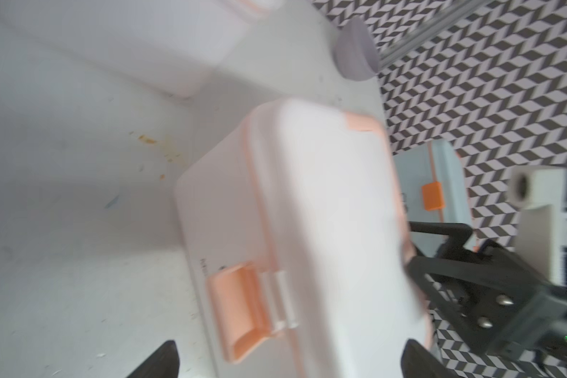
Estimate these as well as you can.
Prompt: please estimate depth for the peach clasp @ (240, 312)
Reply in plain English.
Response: 14 centimetres.

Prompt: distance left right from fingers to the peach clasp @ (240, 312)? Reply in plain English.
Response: 2 centimetres to the left, roughly.

